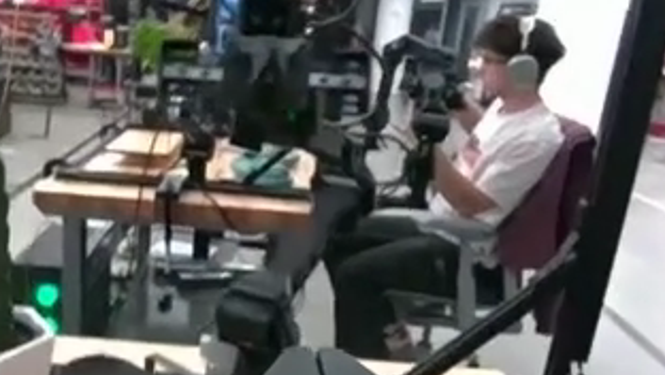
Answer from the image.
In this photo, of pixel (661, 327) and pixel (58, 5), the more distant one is pixel (58, 5).
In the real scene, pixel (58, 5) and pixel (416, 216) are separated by 4.63 m, point to point.
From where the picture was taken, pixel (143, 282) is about 2.82 m away.
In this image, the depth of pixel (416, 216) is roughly 2.32 m.
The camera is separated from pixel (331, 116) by 0.63 m.
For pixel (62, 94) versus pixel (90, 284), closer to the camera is pixel (90, 284).
